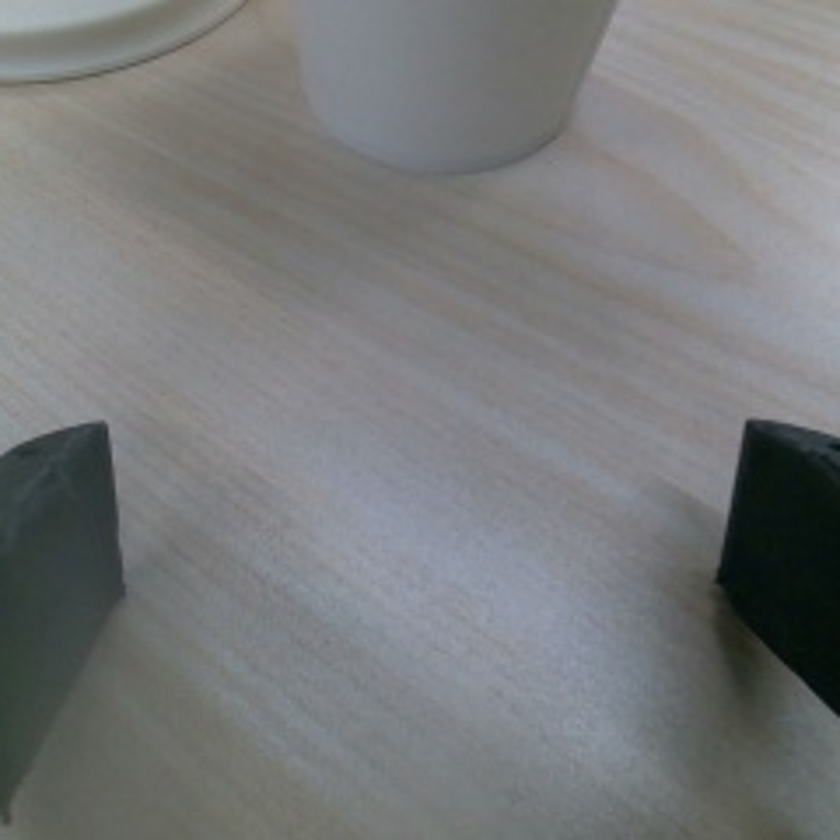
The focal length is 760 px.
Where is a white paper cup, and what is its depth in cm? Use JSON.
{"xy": [442, 78], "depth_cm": 12.3}
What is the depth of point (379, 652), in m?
0.099
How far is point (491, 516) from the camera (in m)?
0.108
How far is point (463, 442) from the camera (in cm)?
11.3
